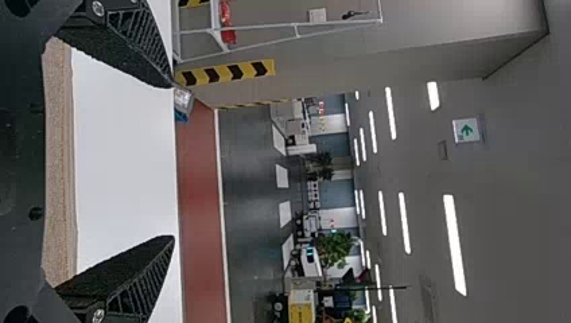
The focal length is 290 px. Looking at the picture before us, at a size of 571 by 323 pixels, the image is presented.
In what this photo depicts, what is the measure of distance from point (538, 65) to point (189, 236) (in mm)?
3028

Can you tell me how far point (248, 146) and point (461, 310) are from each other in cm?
377.1

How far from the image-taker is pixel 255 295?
13.790 ft

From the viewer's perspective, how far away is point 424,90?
4.364 metres

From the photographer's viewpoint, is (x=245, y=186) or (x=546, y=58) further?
(x=245, y=186)

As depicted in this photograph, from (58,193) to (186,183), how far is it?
237.1 centimetres

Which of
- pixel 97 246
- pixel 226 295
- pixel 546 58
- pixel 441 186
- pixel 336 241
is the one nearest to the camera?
pixel 97 246

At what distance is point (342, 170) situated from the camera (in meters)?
10.275

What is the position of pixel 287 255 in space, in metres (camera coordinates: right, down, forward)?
(-0.058, 2.309, 7.111)

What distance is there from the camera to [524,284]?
97.68 inches

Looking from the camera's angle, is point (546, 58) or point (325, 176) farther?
point (325, 176)

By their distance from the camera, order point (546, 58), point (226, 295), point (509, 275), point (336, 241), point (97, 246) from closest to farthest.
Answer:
point (97, 246) → point (546, 58) → point (509, 275) → point (226, 295) → point (336, 241)

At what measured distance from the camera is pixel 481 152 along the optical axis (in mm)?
2957

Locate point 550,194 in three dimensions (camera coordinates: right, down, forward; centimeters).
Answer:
(188.5, 24.8, 209.9)

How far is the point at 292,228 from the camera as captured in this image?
329.13 inches

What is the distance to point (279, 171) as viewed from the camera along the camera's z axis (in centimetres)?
723.9

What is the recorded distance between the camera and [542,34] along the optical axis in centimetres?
199.1

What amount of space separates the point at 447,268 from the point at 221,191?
331.6 cm

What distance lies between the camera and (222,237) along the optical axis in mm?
3283

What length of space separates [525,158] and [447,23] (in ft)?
4.089

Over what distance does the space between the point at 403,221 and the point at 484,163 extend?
351.3 centimetres

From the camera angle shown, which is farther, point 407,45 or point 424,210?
point 424,210

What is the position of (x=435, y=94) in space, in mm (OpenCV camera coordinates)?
(1973, -886, 3938)
